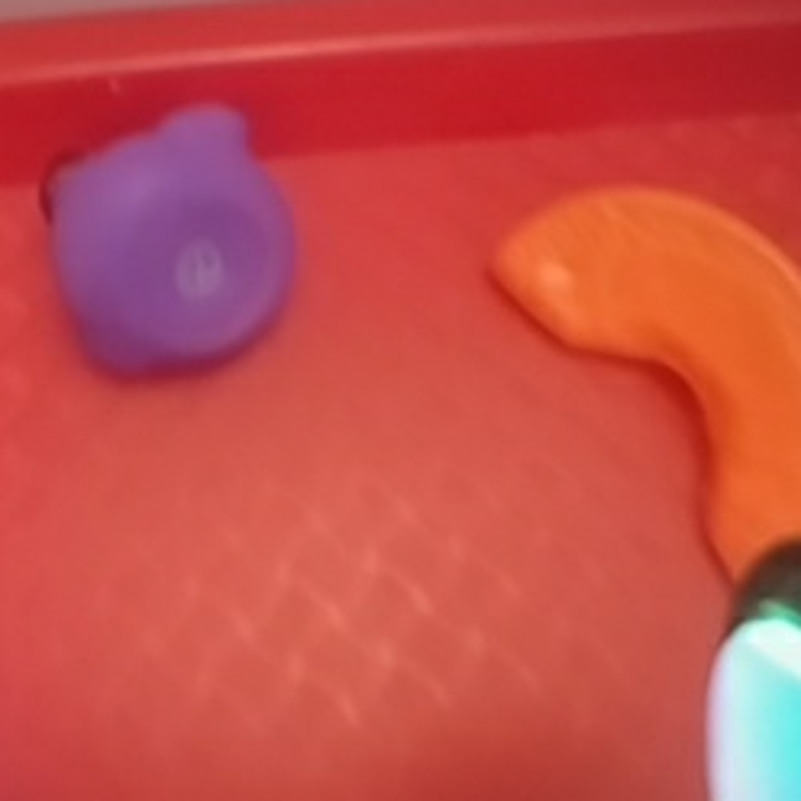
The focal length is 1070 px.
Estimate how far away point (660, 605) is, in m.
0.141
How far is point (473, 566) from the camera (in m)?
0.140
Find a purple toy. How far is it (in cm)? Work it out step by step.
Pixel: (172, 247)
Edge pixels: (62, 298), (283, 199)
Apparent size = sqrt((283 - 62)^2 + (298 - 199)^2) = 242 px
Actual size ≈ 3.1 cm
Depth = focal length * actual size / apparent size = 1070 * 3.1 / 242 = 13.7 cm
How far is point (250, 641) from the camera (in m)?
0.134
